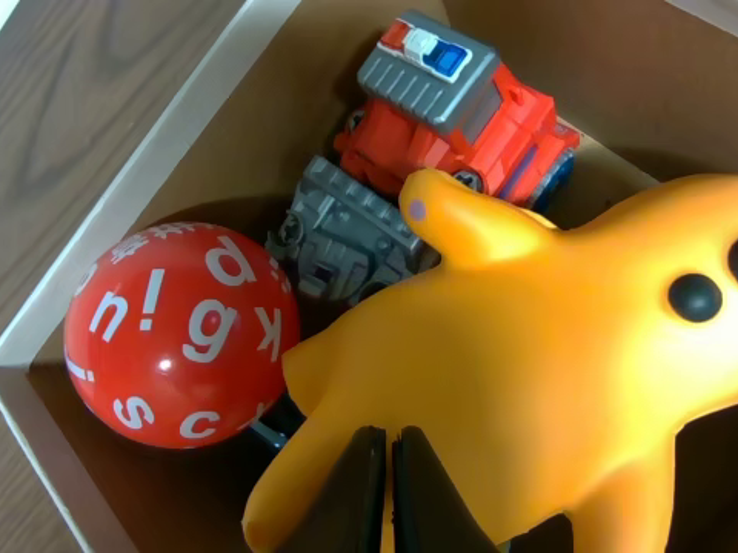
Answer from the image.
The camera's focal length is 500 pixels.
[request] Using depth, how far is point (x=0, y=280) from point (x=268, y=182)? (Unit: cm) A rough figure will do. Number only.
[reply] 22
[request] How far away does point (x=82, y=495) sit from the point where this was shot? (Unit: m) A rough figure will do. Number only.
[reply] 0.13
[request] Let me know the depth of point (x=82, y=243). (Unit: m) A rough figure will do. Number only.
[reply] 0.14
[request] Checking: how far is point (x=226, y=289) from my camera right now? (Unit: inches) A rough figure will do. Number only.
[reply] 5
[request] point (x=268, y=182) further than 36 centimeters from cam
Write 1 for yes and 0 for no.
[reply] 0
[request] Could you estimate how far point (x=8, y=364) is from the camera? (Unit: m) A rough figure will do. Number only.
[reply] 0.15
